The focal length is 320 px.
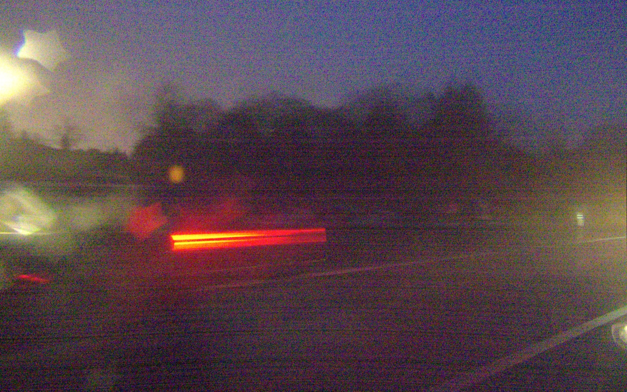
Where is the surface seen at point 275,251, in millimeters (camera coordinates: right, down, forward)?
(-453, 573, 3617)

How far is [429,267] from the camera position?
744cm

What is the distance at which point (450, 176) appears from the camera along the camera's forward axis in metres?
26.5

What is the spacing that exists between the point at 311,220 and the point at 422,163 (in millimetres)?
23883

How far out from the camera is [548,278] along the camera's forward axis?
6.24 meters

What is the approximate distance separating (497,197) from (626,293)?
23056 millimetres

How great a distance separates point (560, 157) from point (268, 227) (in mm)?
49337

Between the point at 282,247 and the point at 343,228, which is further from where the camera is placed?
the point at 343,228

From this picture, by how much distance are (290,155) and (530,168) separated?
2906cm

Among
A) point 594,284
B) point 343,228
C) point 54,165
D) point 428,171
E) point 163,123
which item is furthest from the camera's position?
point 54,165

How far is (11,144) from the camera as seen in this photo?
160 feet

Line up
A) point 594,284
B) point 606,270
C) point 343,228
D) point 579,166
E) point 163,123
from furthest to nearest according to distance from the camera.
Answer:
point 579,166
point 163,123
point 606,270
point 594,284
point 343,228

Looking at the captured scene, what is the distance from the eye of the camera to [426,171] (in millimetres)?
25562

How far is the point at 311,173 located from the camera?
23734 millimetres

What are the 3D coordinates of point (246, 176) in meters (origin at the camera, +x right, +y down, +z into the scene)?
(-5.10, -1.57, 23.74)

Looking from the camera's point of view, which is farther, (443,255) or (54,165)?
(54,165)

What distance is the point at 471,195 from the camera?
2542 cm

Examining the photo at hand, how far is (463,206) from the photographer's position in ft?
79.3

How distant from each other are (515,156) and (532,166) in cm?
208

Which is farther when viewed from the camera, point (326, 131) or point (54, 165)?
point (54, 165)

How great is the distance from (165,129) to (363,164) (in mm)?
25668

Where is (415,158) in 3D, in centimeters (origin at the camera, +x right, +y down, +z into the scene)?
(818, -310, 2628)

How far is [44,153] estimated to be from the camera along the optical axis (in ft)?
188
